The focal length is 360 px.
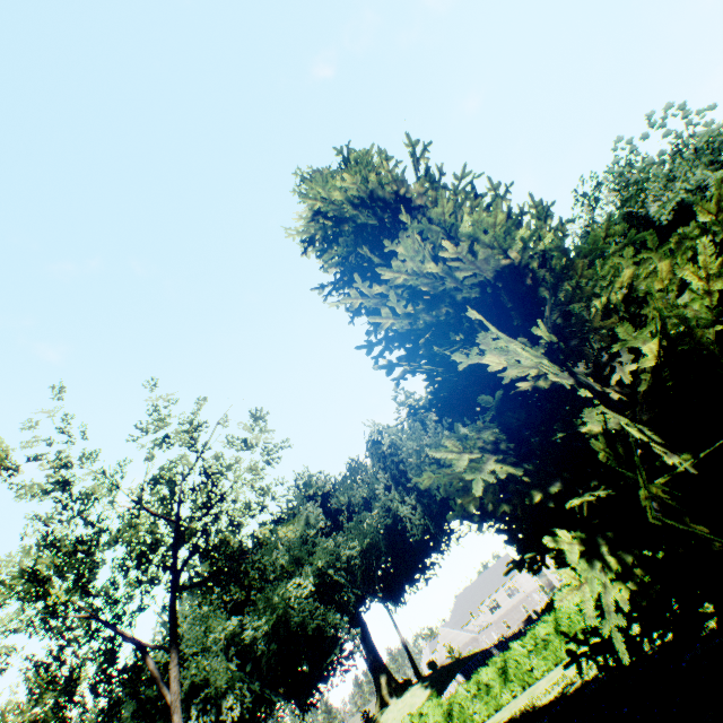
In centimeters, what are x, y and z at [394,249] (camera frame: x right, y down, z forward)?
(99, -334, 1074)

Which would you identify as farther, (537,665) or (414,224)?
(537,665)

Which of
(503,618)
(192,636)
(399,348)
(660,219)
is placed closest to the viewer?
(399,348)

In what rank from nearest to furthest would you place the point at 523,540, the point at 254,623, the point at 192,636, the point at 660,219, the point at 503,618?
the point at 523,540 → the point at 660,219 → the point at 192,636 → the point at 254,623 → the point at 503,618

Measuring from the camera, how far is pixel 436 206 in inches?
463

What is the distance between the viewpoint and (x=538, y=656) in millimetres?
20500

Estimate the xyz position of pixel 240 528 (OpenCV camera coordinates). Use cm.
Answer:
(-817, 1121, 2431)

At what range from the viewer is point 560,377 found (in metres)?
6.11

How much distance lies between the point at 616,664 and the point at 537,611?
255 ft

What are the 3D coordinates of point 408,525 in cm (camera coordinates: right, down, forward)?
(424, 1488, 3272)

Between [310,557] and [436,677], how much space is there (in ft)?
66.0

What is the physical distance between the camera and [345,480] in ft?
186

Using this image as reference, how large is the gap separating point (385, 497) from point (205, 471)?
18455 mm

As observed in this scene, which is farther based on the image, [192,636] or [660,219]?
[192,636]

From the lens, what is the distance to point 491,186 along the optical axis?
10.5 meters

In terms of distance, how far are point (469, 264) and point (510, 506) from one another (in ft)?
17.7

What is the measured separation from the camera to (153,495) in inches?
804

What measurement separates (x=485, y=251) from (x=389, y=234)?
4.93 m

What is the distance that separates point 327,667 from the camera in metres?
38.1

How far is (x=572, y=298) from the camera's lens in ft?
20.6

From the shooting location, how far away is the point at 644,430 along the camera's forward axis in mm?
5664

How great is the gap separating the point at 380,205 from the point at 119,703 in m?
27.6

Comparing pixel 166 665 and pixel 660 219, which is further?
pixel 660 219
